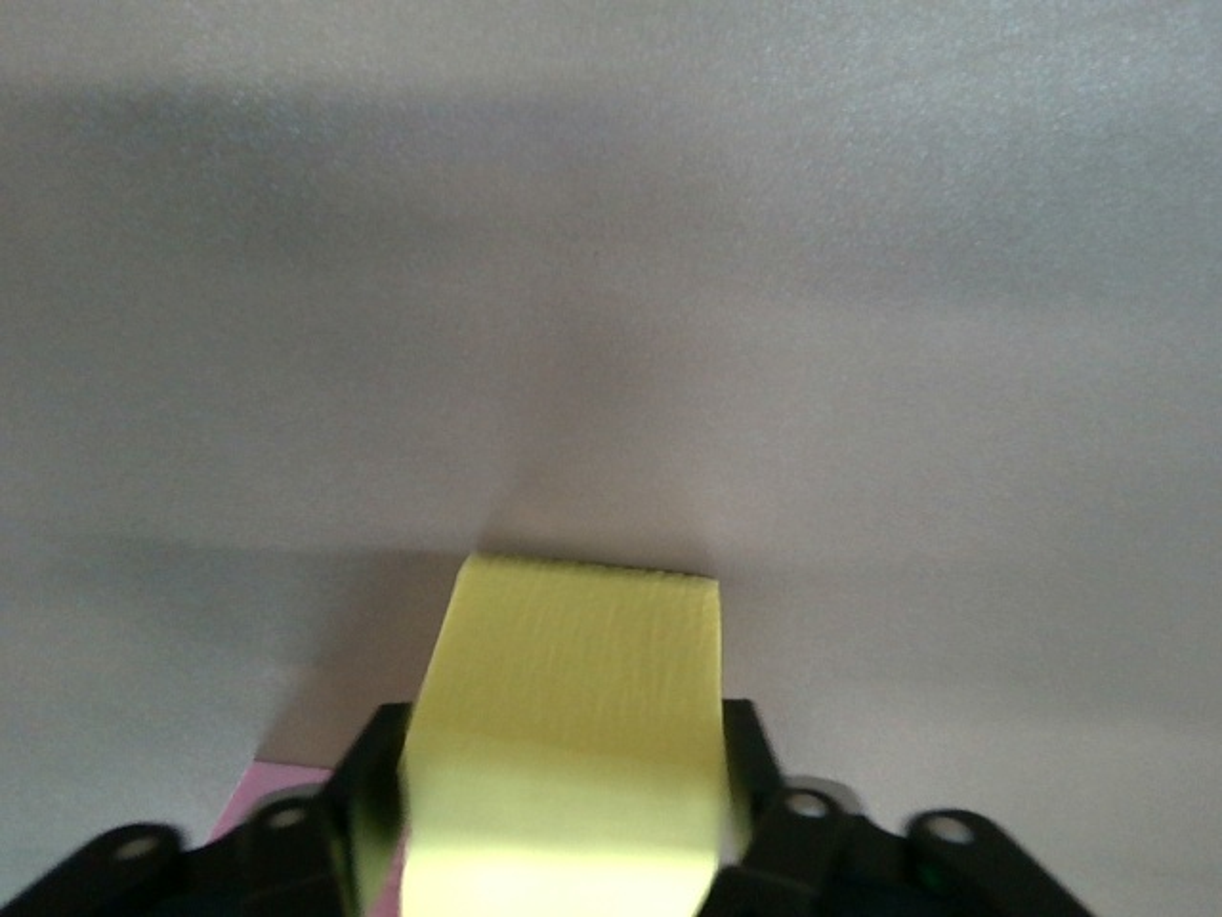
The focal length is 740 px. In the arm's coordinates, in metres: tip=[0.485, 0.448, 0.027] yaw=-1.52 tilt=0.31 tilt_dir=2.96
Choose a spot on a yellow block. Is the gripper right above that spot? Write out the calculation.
Yellow block: pixel (573, 671)
Going straight down, the gripper lands at: (566, 730)
Error right in the image: about 0.003 m
Error up in the image: about 0.022 m
Image right, in the arm's axes = (cos(yaw), sin(yaw)) = (cos(-1.52), sin(-1.52)) = (0.051, -0.999)
Image up, in the arm's axes = (-sin(yaw), cos(yaw)) = (0.999, 0.051)
Move = error right * image right + error up * image up = 0.003 * (0.051, -0.999) + 0.022 * (0.999, 0.051) = (0.022, -0.002) m
Target = tip + move = (0.485, 0.448) + (0.022, -0.002) = (0.507, 0.446) m
Distance to move = sqrt(0.022^2 + (-0.002)^2) = 0.022 m
Lined up (within 0.02 m)? 0.022 >= 0.02, so no
